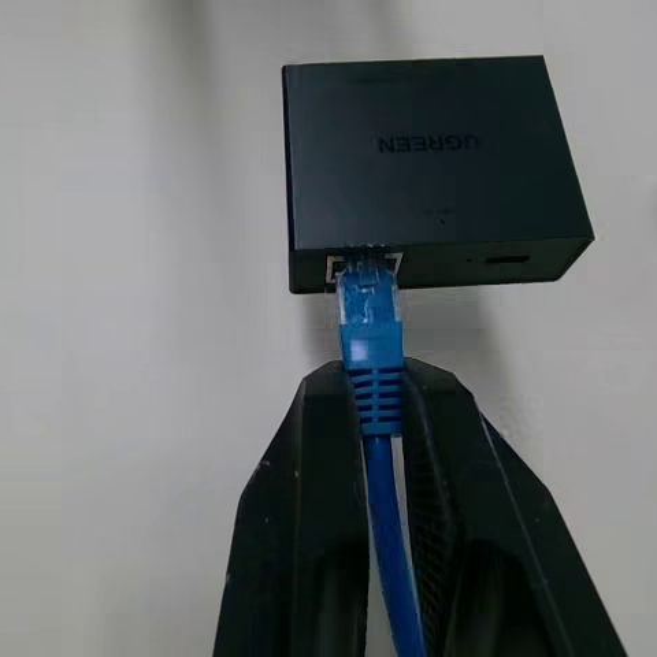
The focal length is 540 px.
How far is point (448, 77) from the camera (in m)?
0.104
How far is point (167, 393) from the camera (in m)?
0.148
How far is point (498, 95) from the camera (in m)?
0.103
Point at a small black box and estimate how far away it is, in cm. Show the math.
Location: (431, 163)
Endpoints: (288, 179), (574, 167)
Apparent size = sqrt((574 - 288)^2 + (179 - 167)^2) = 286 px
Actual size ≈ 5.3 cm
Distance from the camera = focal length * actual size / apparent size = 540 * 5.3 / 286 = 10.0 cm
